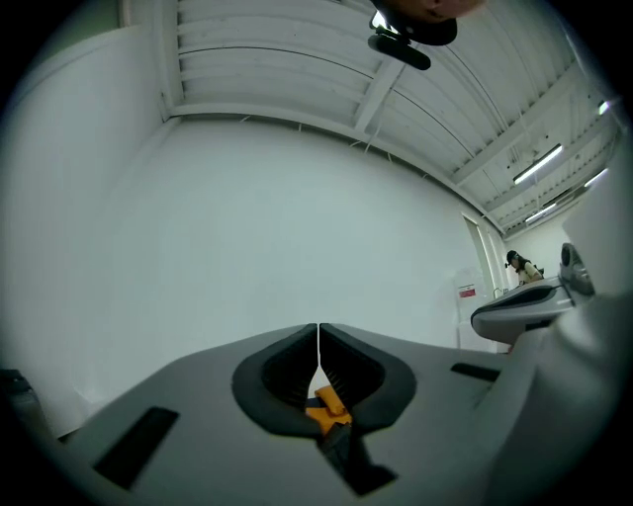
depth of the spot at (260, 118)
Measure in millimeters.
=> Estimated at 1136 millimeters.
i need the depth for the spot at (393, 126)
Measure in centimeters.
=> Close to 122.4 centimeters.
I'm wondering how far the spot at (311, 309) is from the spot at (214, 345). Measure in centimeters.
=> I'd say 47.9 centimeters.
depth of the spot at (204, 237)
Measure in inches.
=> The camera is 26.3 inches from the spot at (204, 237).
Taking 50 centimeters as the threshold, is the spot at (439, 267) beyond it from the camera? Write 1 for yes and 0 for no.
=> 1
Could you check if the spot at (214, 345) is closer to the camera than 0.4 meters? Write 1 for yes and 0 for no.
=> 0
